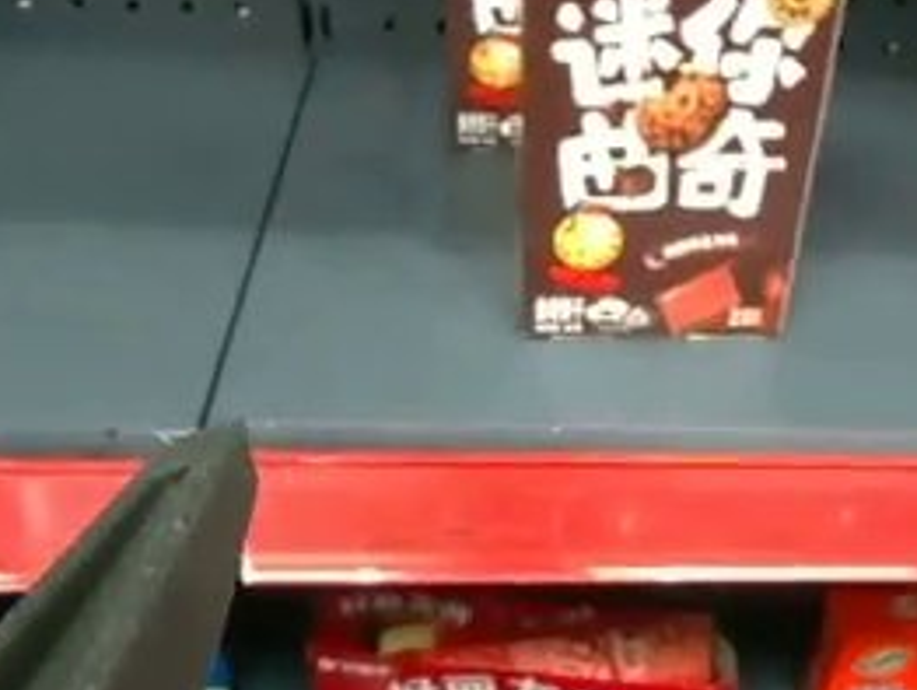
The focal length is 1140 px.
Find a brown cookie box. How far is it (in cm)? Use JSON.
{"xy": [652, 96], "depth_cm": 34.0}
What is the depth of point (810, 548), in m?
0.373
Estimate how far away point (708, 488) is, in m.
0.357
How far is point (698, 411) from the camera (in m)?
0.362
